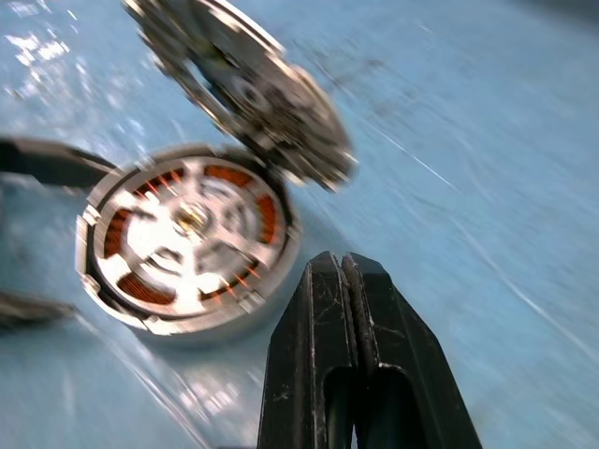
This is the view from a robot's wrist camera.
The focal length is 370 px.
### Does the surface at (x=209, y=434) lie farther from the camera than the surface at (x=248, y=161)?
Nope

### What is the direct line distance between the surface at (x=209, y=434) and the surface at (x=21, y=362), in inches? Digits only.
3.8

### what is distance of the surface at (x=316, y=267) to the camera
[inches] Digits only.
3.4

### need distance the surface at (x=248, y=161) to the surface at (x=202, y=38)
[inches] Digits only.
2.7

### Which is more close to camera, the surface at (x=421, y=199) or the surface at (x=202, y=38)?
surface at (x=202, y=38)

